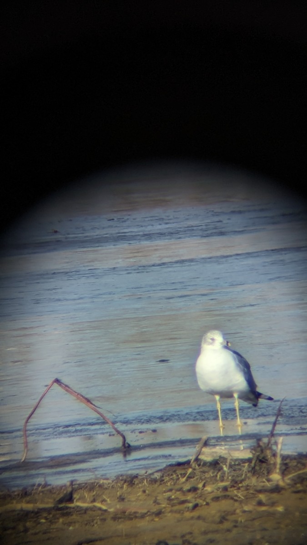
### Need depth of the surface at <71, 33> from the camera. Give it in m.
2.590

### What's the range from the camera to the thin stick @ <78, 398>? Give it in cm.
261.4

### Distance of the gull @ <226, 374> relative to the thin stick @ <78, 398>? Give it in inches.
20.7

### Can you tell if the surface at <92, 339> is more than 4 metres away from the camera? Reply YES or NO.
NO

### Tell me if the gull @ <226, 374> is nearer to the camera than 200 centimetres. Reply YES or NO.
NO

